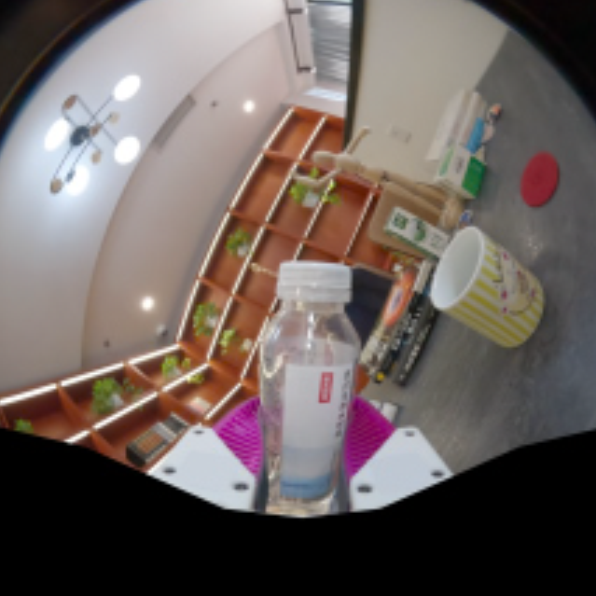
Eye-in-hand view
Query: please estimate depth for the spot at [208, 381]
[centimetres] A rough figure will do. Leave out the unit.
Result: 259
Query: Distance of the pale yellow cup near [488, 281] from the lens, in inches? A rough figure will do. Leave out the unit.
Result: 5
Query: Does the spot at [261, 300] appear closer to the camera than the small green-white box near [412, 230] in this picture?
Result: No
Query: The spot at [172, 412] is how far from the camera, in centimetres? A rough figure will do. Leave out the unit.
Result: 169
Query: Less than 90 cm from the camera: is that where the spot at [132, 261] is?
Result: No
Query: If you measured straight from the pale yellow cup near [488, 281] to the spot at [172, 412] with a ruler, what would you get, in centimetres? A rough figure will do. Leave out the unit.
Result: 220
